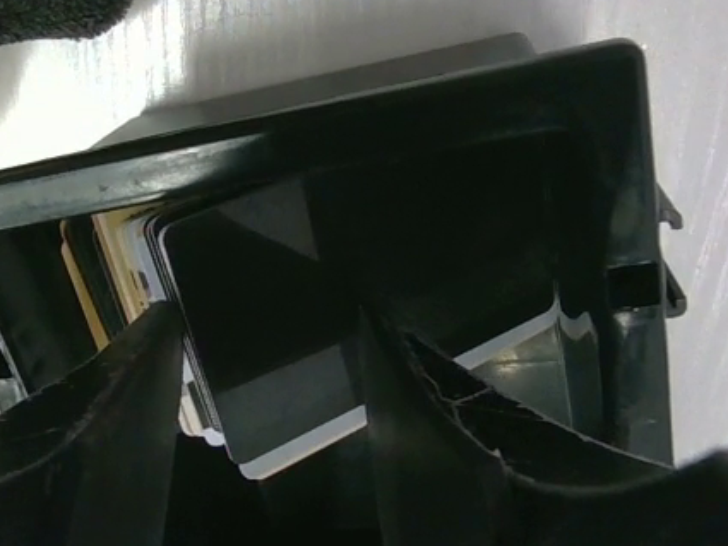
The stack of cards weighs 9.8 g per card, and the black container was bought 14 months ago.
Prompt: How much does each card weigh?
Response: Each card weighs 9.8 g.

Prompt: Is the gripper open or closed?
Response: It's open.

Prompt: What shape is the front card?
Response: Rectangular with rounded corners.

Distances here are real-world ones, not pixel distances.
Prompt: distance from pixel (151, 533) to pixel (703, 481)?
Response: 0.082 meters.

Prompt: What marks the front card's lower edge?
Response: A pale, whitish strip runs along its lower edge.

